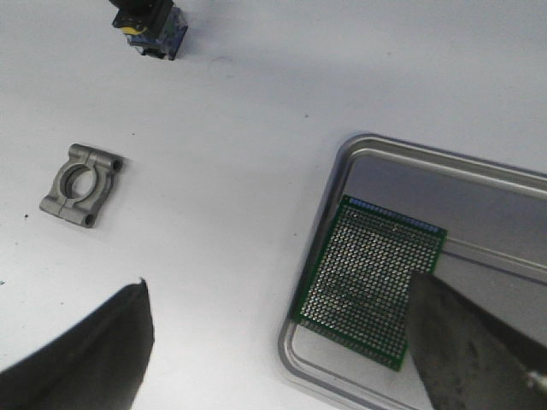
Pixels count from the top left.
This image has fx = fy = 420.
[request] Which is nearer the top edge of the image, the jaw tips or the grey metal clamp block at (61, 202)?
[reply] The grey metal clamp block at (61, 202).
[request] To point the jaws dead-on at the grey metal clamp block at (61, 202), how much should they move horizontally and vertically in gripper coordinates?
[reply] Left 0.144 m, then down 0.033 m.
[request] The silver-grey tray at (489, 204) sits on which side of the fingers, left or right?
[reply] Right.
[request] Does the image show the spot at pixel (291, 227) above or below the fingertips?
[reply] Above.
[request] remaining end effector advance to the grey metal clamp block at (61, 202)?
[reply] 0.165 m.
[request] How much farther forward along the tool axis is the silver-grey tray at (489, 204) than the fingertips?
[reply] 0.122 m.
